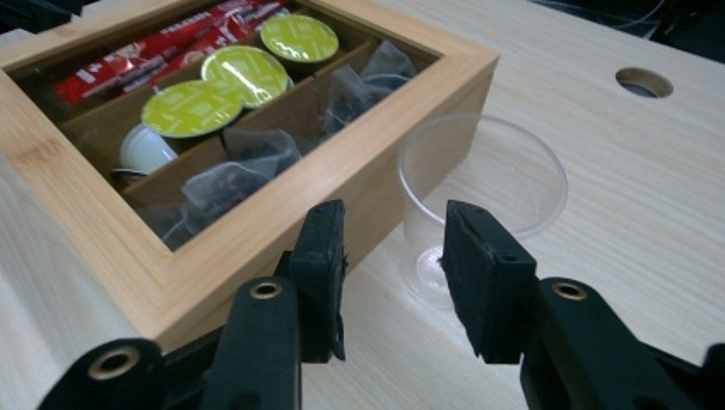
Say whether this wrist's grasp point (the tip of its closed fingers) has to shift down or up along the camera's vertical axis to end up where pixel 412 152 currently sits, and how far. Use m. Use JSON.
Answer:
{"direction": "up", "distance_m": 0.030}

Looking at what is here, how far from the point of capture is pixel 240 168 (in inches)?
6.91

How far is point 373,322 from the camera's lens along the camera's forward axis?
0.212 meters

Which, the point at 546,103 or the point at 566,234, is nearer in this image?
the point at 566,234

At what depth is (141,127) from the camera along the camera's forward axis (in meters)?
0.219

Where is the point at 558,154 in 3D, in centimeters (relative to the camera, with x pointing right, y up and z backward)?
(15.6, 4.0, -29.4)

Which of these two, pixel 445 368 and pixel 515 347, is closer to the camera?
pixel 515 347

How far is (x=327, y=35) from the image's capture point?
26.2cm

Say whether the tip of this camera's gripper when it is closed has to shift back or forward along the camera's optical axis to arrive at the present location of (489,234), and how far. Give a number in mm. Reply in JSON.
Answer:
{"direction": "back", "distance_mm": 31}

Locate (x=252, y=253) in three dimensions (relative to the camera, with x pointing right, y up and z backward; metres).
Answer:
(-0.041, -0.018, -0.140)

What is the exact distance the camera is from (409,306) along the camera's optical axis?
0.218 m

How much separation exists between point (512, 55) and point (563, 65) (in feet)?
0.166

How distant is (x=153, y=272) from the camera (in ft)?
0.439

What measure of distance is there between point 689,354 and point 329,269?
23.6 cm

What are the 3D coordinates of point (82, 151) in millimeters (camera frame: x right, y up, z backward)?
(-161, 31, -212)

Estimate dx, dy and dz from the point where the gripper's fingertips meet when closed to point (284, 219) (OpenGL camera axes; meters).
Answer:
(-0.040, 0.001, -0.037)

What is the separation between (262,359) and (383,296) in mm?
174

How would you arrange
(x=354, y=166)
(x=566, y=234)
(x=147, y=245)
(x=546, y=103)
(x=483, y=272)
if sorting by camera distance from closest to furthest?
(x=483, y=272) < (x=147, y=245) < (x=354, y=166) < (x=566, y=234) < (x=546, y=103)

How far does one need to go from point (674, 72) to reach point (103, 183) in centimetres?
48.5

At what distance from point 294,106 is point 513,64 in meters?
0.254

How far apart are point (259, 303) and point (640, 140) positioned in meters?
0.353

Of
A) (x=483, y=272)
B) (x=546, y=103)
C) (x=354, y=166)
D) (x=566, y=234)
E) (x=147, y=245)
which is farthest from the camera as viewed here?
(x=546, y=103)

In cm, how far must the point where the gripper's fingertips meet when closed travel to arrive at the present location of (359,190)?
6.8

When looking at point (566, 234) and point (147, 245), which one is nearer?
point (147, 245)

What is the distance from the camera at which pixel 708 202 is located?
0.873 ft

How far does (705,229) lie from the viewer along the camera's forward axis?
0.252 m

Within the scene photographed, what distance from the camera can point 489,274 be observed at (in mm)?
73
